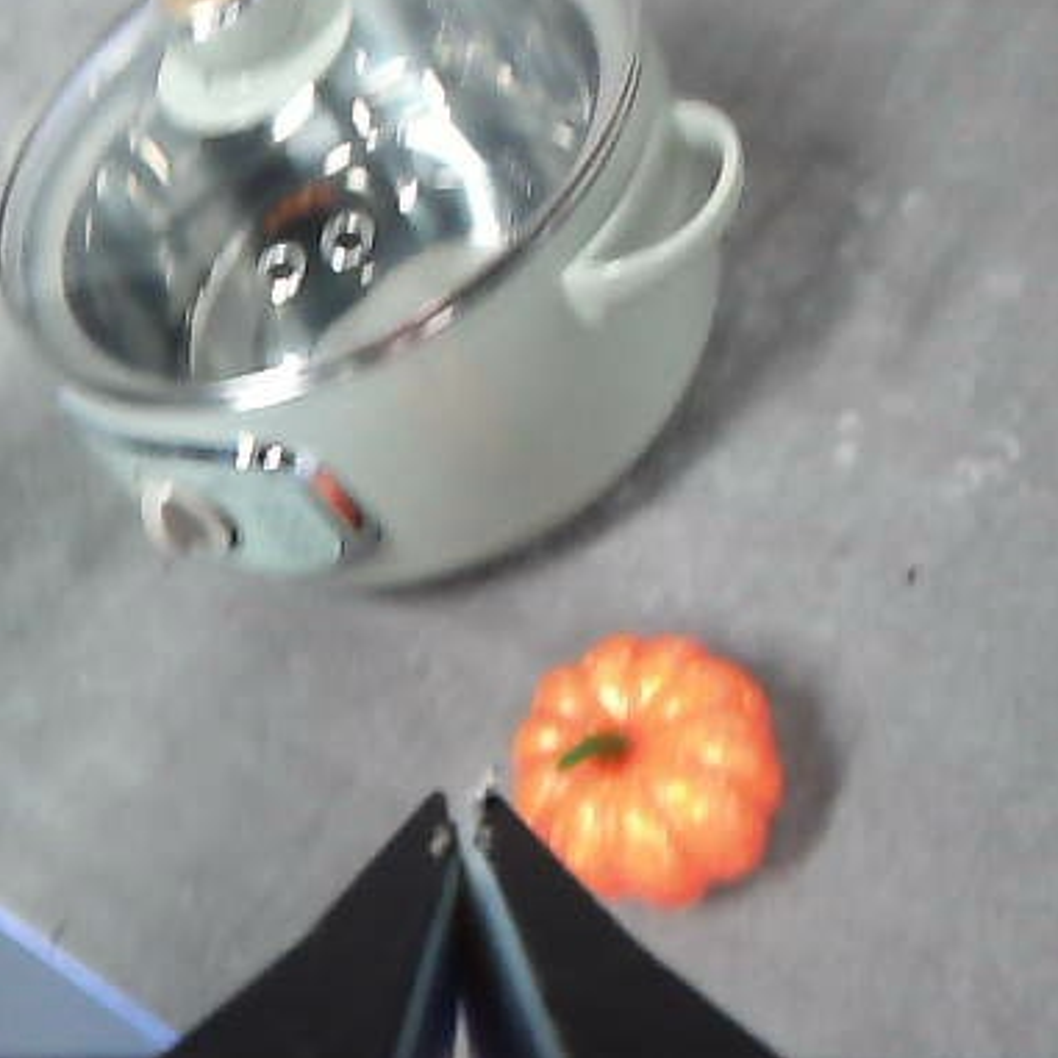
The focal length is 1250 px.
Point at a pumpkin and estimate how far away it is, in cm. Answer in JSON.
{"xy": [651, 765], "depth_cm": 36.1}
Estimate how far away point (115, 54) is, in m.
0.490
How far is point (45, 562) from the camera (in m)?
0.567
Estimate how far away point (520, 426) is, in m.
0.402
